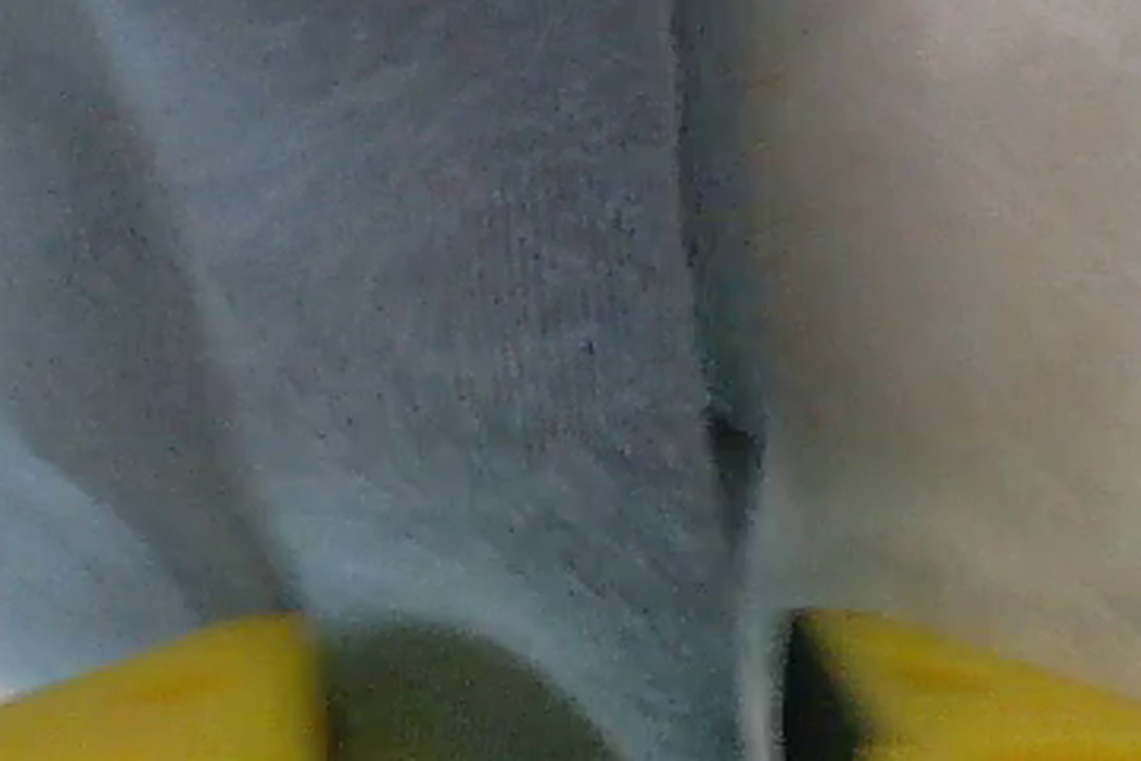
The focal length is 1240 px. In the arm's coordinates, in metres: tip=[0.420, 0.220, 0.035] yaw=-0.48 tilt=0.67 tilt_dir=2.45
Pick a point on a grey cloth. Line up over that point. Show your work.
Grey cloth: at (242, 242)
Going straight down, the gripper lands at: (559, 671)
Gap right in the picture ~ -0.028 m
Gap up in the picture ~ 0.030 m
Picture right, in the arm's axes = (cos(yaw), sin(yaw)) = (cos(-0.48), sin(-0.48)) = (0.887, -0.462)
Picture up, in the arm's axes = (-sin(yaw), cos(yaw)) = (0.462, 0.887)
Move = gap right * picture right + gap up * picture up = -0.028 * (0.887, -0.462) + 0.030 * (0.462, 0.887) = (-0.011, 0.040) m
Target = tip + move = (0.420, 0.220) + (-0.011, 0.040) = (0.409, 0.260) m
Length of the move = sqrt((-0.011)**2 + 0.040**2) = 0.041 m
Lined up before the move (within 0.02 m)? 0.041 >= 0.02, so no
